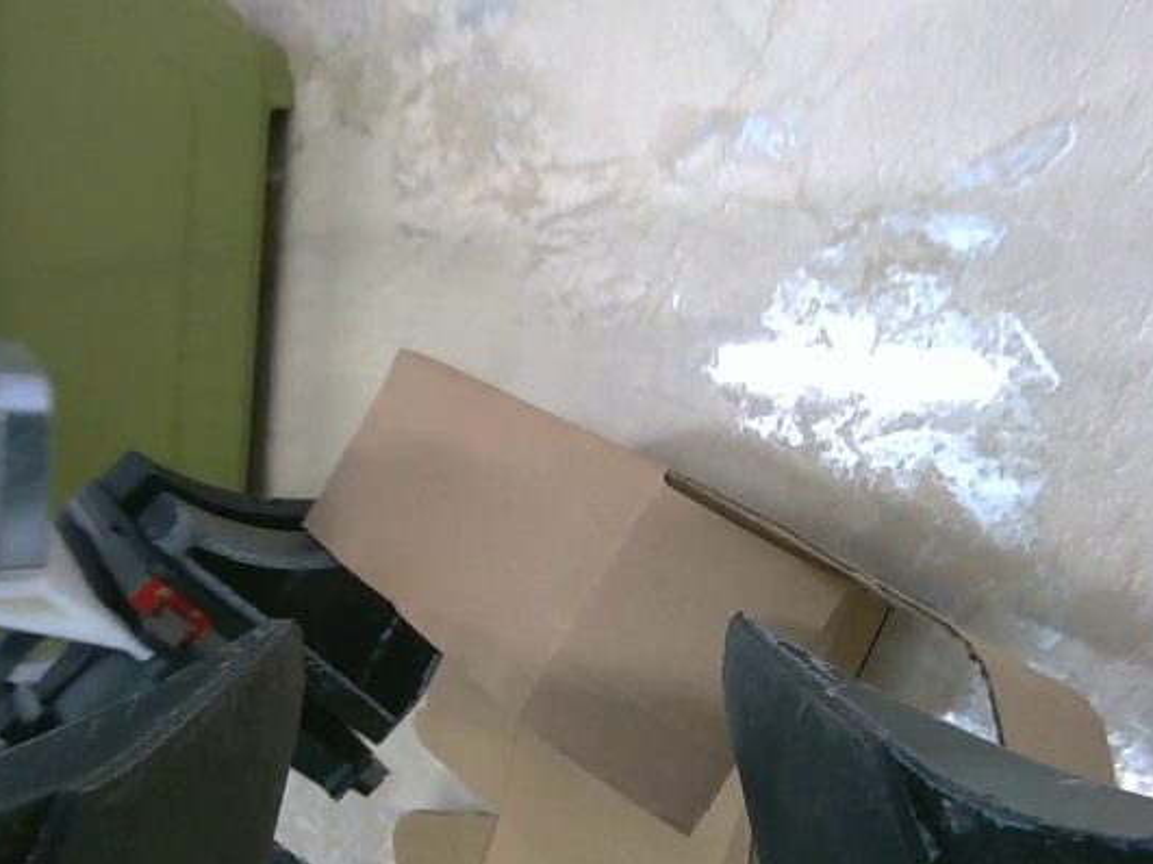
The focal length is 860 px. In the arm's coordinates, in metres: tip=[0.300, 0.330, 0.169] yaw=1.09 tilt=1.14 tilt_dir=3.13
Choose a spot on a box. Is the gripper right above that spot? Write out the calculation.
Box: pixel (578, 576)
Going straight down, the gripper lands at: (613, 631)
Gap right in the picture ~ -0.009 m
Gap up in the picture ~ 0.011 m
Picture right, in the arm's axes = (cos(yaw), sin(yaw)) = (cos(1.09), sin(1.09)) = (0.462, 0.887)
Picture up, in the arm's axes = (-sin(yaw), cos(yaw)) = (-0.887, 0.462)
Move = gap right * picture right + gap up * picture up = -0.009 * (0.462, 0.887) + 0.011 * (-0.887, 0.462) = (-0.014, -0.003) m
Goal = tip + move = (0.300, 0.330) + (-0.014, -0.003) = (0.286, 0.327) m
Length of the move = sqrt((-0.014)**2 + (-0.003)**2) = 0.014 m
Lined up (within 0.02 m)? 0.014 < 0.02, so yes
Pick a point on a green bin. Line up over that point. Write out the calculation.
Green bin: pixel (48, 174)
Going straight down, the gripper lands at: (613, 631)
Gap right in the picture ~ -0.272 m
Gap up in the picture ~ 0.181 m
Picture right, in the arm's axes = (cos(yaw), sin(yaw)) = (cos(1.09), sin(1.09)) = (0.462, 0.887)
Picture up, in the arm's axes = (-sin(yaw), cos(yaw)) = (-0.887, 0.462)
Move = gap right * picture right + gap up * picture up = -0.272 * (0.462, 0.887) + 0.181 * (-0.887, 0.462) = (-0.286, -0.158) m
Goal = tip + move = (0.300, 0.330) + (-0.286, -0.158) = (0.014, 0.172) m
Length of the move = sqrt((-0.286)**2 + (-0.158)**2) = 0.327 m
Lined up before the move (within 0.02 m)? 0.327 >= 0.02, so no
